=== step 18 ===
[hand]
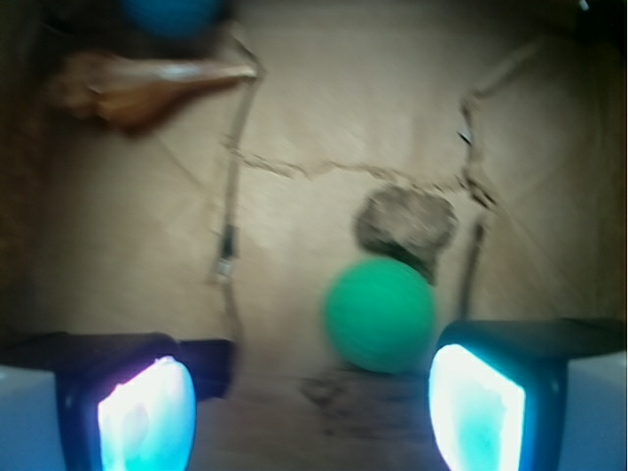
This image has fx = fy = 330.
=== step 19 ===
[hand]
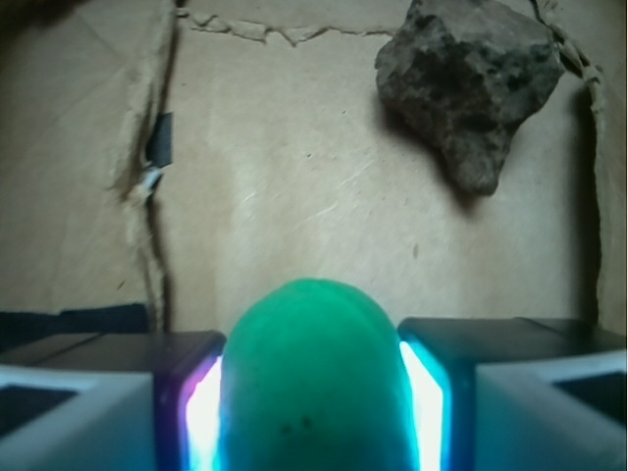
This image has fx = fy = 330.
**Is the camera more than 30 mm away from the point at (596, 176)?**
Yep

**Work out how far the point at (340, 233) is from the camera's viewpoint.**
Estimated at 77 mm.

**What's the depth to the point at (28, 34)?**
Roughly 94 mm.

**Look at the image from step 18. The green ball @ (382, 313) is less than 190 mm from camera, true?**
Yep

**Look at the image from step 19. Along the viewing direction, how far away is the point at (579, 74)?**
I'd say 76 mm.

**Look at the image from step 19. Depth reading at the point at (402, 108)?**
Roughly 69 mm.

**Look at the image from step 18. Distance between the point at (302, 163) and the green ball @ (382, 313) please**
Approximately 73 mm.

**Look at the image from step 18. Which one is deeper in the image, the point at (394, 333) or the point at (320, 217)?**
the point at (320, 217)

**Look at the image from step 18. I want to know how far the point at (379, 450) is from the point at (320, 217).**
It's about 99 mm.

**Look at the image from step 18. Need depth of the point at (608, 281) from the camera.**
I'd say 125 mm.

